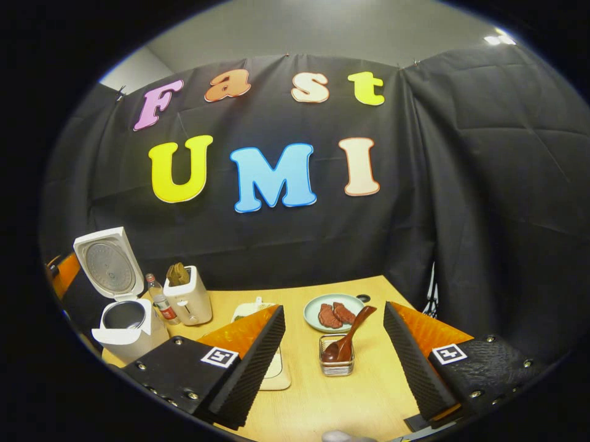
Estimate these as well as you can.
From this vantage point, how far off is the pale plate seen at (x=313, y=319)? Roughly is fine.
0.54 meters
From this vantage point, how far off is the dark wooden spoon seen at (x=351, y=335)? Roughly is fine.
0.33 meters
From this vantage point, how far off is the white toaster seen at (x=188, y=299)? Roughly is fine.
0.50 meters
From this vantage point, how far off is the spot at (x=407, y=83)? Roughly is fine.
0.79 meters
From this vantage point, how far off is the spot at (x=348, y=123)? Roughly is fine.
0.83 meters
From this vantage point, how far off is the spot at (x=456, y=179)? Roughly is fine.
0.64 meters
